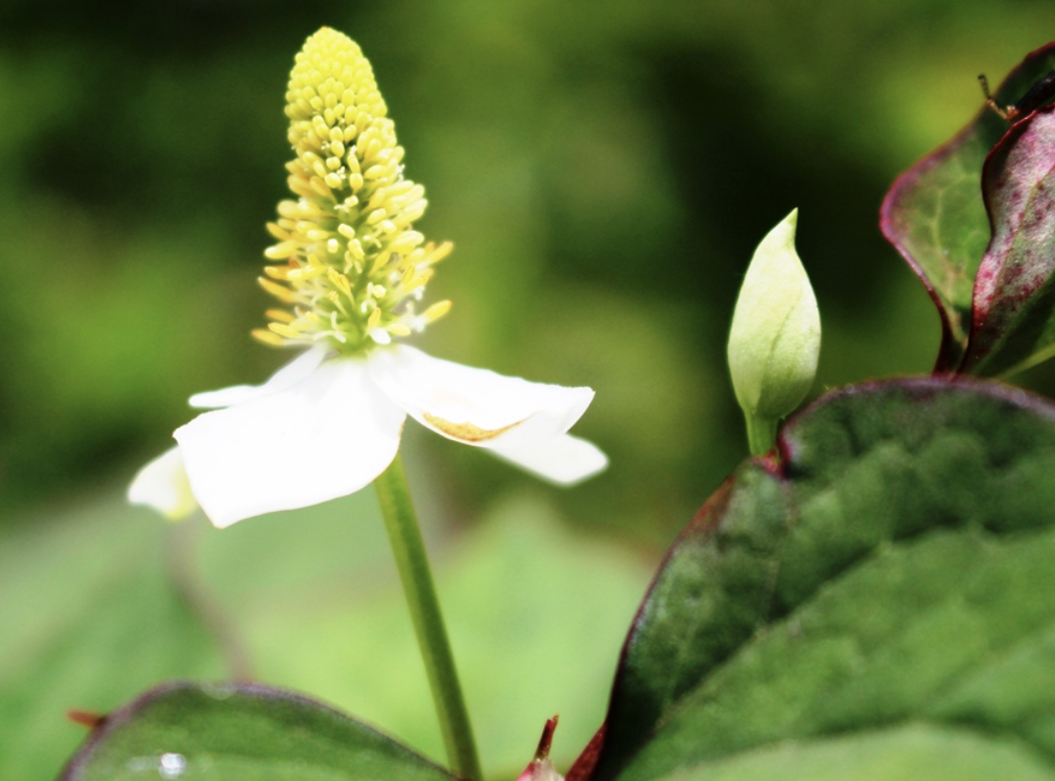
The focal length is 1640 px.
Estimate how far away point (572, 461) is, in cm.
10.8
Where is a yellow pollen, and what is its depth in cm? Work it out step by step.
Position in the image: (345, 211)
Opposite edges: (332, 30), (355, 351)
Size in the image = sqrt((355 - 332)^2 + (351 - 30)^2) = 322 px
Physical size ≈ 2.2 cm
Depth = focal length * physical size / size in the image = 1640 * 2.2 / 322 = 11.2 cm
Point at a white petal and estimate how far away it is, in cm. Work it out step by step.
Position in the image: (293, 445)
Opposite edges: (191, 481), (398, 408)
Size in the image = sqrt((398 - 191)^2 + (481 - 408)^2) = 219 px
Physical size ≈ 1.3 cm
Depth = focal length * physical size / size in the image = 1640 * 1.3 / 219 = 9.7 cm
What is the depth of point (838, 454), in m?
0.07
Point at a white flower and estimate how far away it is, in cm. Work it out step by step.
Position in the image: (353, 429)
Opposite edges: (133, 480), (588, 400)
Size in the image = sqrt((588 - 133)^2 + (480 - 400)^2) = 462 px
Physical size ≈ 2.8 cm
Depth = focal length * physical size / size in the image = 1640 * 2.8 / 462 = 9.9 cm
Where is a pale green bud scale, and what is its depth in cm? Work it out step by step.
Position in the image: (774, 335)
Opposite edges: (761, 451), (792, 212)
Size in the image = sqrt((792 - 761)^2 + (451 - 212)^2) = 241 px
Physical size ≈ 1.3 cm
Depth = focal length * physical size / size in the image = 1640 * 1.3 / 241 = 8.8 cm
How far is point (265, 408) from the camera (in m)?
0.10
